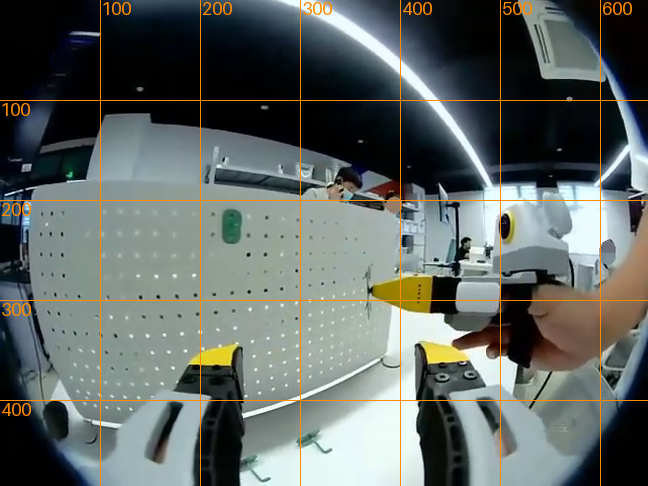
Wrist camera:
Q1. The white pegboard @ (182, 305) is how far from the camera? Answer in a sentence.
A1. The camera is 0.7 feet from the white pegboard @ (182, 305).

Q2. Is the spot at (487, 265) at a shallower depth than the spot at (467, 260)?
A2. yes

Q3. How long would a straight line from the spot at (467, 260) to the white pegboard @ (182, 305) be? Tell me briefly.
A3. approx 13.7 feet

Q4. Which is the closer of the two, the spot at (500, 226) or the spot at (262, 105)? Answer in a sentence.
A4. That would be the spot at (500, 226).

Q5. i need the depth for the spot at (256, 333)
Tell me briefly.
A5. Depth: 0.9 feet.

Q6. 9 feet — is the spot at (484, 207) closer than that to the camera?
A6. no

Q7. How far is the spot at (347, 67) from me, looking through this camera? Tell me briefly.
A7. 5.3 feet, roughly.

